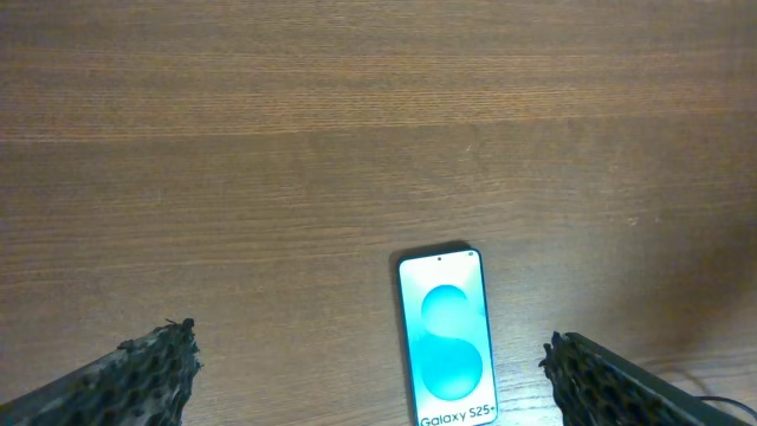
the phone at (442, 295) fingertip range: 24.3 cm.
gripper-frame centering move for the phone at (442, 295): Right: 5.5 cm / down: 13.5 cm.
